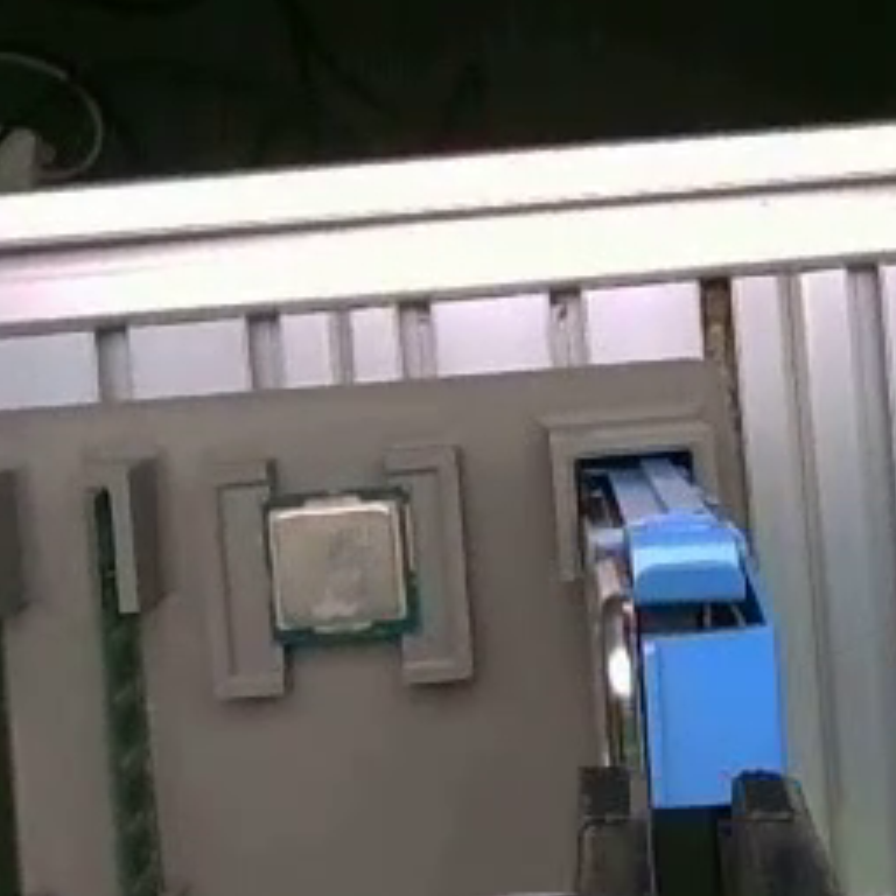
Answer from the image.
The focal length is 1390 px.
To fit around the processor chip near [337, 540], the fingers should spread three centimetres.
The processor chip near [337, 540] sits thirty-four centimetres from the camera.
